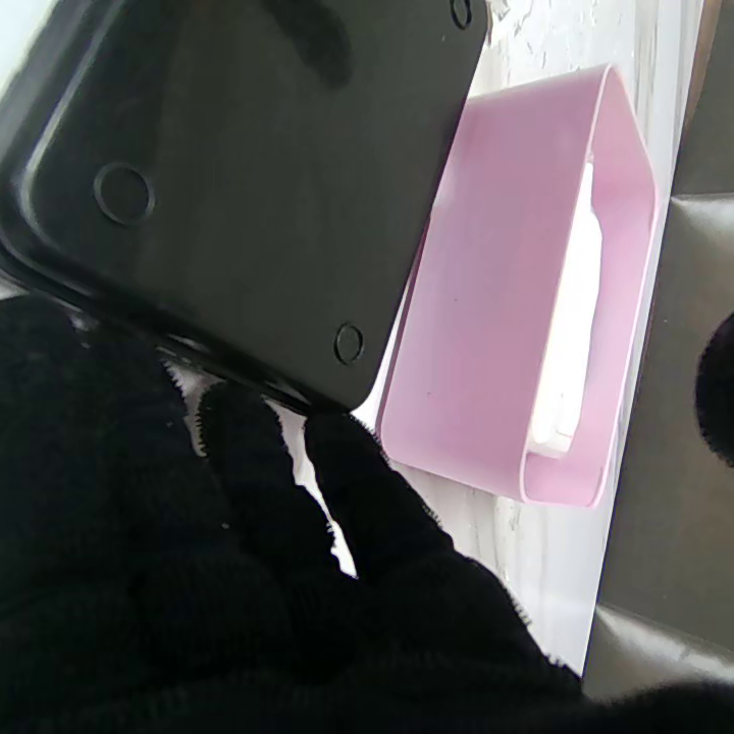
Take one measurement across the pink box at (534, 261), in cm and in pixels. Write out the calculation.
Physical size ≈ 15.6 cm
Opposite edges: (484, 490), (576, 72)
Size in pixels = √((576 - 484)² + (490 - 72)²) = 428 px
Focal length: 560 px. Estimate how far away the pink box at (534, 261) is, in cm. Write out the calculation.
Distance = focal length × physical size / size in pixels = 560 × 15.6 / 428 = 20.4 cm
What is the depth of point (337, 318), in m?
0.151
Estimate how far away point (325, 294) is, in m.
0.146
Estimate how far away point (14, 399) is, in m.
0.082
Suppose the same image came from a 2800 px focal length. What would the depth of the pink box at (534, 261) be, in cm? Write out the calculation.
Distance = focal length × physical size / size in pixels = 2800 × 15.6 / 428 = 102.1 cm
